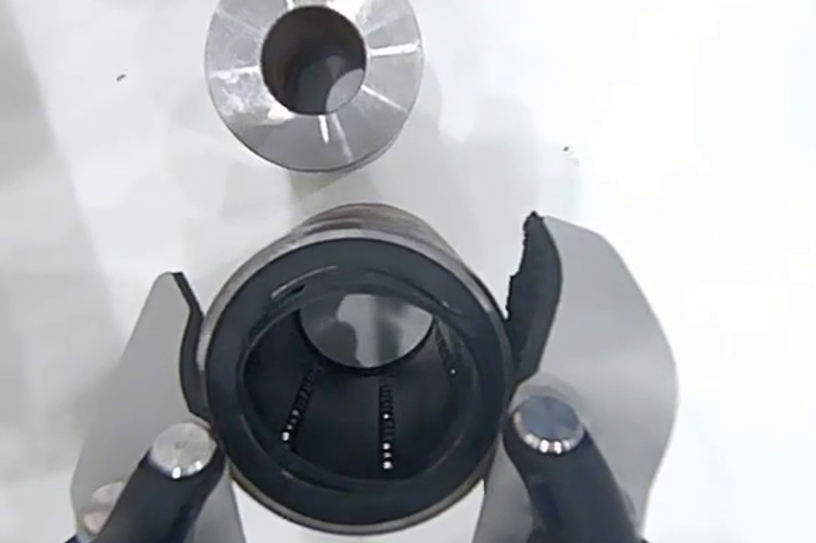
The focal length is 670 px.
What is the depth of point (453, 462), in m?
0.099
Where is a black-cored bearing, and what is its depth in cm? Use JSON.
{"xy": [332, 436], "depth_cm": 11.1}
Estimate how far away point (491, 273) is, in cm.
17.0
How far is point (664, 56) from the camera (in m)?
0.160
